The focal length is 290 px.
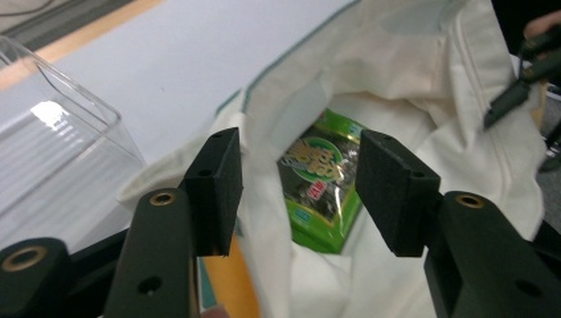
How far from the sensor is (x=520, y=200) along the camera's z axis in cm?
22.8

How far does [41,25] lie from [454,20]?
175.7 cm

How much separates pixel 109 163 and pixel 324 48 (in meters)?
0.227

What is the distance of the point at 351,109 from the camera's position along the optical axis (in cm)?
32.5

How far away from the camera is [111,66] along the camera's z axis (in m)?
0.340

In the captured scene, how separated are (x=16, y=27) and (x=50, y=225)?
1638 mm

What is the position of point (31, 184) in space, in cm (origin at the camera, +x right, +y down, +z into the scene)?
(-22.0, 2.3, 25.1)

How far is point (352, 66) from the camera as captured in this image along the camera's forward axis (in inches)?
11.53

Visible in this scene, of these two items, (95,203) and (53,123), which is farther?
(53,123)

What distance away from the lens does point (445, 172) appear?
0.876 ft

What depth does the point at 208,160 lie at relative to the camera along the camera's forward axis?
88mm

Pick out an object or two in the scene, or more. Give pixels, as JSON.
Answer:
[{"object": "clear box", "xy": [45, 153]}]

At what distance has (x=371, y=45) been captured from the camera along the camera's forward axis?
0.281m

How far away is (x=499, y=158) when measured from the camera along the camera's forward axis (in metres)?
0.241

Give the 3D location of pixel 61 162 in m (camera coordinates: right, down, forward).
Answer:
(-0.204, 0.003, 0.265)

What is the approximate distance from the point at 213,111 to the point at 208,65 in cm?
7.8

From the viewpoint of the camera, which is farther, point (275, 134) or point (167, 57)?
point (167, 57)

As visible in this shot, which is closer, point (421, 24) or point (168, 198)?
point (168, 198)
